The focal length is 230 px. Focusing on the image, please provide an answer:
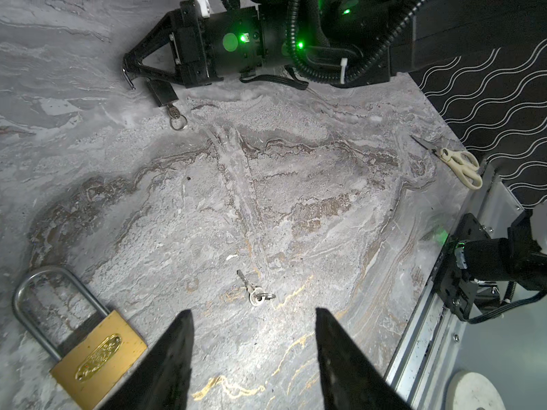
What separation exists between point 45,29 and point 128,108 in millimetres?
127

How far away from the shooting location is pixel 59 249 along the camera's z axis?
0.204m

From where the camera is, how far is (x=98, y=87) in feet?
0.825

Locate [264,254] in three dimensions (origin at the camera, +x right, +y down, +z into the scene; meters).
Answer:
(-0.012, 0.057, 0.293)

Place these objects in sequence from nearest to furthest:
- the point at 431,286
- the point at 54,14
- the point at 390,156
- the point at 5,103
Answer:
the point at 5,103 < the point at 54,14 < the point at 431,286 < the point at 390,156

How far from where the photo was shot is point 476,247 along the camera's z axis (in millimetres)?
418

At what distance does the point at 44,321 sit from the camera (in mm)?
190

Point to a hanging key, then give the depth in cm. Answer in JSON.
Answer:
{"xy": [176, 114], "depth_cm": 28.5}

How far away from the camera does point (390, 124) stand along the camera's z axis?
1.561 ft

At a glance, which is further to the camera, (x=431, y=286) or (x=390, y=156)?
(x=390, y=156)

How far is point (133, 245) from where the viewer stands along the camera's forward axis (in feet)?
0.760

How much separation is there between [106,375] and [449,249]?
52.8 cm

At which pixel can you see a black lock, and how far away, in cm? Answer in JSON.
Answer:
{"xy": [162, 93], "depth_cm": 27.4}

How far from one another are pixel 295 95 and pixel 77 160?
32.0 cm

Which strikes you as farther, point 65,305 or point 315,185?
point 315,185

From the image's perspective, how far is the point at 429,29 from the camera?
0.594ft

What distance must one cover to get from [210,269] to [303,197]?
16.0 cm

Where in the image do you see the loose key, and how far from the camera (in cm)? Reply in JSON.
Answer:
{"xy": [254, 291], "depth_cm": 27.5}

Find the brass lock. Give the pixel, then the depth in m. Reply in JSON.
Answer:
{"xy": [99, 355], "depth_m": 0.190}

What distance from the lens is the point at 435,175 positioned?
494 mm

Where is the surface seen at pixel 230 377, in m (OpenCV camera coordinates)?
(-0.045, 0.166, 0.244)
